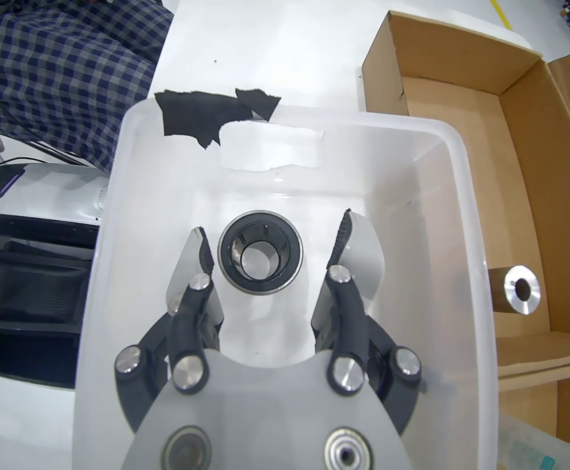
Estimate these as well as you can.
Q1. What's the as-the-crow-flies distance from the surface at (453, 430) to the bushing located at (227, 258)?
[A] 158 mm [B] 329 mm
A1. [A]

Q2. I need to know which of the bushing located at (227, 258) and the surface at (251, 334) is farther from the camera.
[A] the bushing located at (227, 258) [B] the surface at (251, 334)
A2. [B]

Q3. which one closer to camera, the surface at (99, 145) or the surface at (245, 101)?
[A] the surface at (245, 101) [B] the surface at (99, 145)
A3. [A]

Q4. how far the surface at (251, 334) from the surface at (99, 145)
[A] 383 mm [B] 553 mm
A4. [A]

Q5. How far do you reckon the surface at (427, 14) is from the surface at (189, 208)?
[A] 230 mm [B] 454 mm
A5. [B]

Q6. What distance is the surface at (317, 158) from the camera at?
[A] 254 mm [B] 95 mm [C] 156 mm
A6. [C]

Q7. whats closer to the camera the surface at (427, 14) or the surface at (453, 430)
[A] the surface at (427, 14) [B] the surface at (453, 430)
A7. [B]

